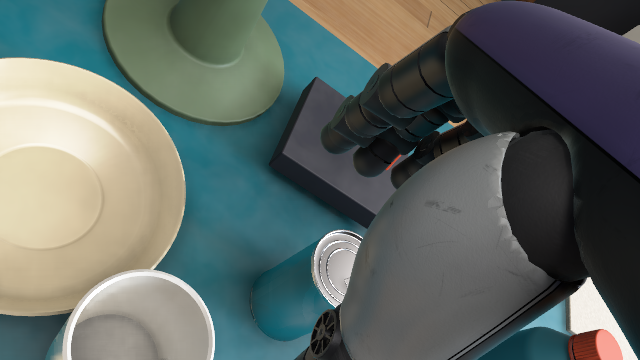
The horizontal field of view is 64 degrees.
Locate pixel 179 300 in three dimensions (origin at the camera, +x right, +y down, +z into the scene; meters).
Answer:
(-0.092, 0.079, 0.334)

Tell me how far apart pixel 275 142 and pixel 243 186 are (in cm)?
7.1

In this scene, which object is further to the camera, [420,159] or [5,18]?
[5,18]

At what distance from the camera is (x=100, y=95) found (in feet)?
1.396

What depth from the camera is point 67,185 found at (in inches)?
16.00

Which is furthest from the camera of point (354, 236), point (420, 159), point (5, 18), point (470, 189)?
point (5, 18)

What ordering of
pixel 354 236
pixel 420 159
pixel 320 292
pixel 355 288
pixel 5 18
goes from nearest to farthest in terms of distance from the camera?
pixel 355 288, pixel 420 159, pixel 320 292, pixel 354 236, pixel 5 18

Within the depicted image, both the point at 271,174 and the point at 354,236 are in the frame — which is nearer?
the point at 354,236

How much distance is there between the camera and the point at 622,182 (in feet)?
0.328

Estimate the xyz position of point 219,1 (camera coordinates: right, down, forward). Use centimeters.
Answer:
(-9.1, -16.1, 46.0)

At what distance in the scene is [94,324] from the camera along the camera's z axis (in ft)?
1.233

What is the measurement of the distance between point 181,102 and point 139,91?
0.130ft

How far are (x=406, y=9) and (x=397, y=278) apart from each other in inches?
92.45

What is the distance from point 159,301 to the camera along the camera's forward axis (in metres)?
0.349

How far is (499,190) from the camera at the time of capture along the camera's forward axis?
0.123 meters

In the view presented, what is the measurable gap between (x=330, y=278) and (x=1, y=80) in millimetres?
292

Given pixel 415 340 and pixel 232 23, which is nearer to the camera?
pixel 415 340

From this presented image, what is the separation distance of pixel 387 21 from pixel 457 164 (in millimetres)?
2179

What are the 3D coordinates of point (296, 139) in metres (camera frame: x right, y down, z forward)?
(-0.023, -0.040, 0.507)

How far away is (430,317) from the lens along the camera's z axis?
136 millimetres

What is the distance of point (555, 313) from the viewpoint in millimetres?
689

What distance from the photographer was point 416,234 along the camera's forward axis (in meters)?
0.134

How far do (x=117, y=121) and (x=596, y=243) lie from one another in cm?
40.8
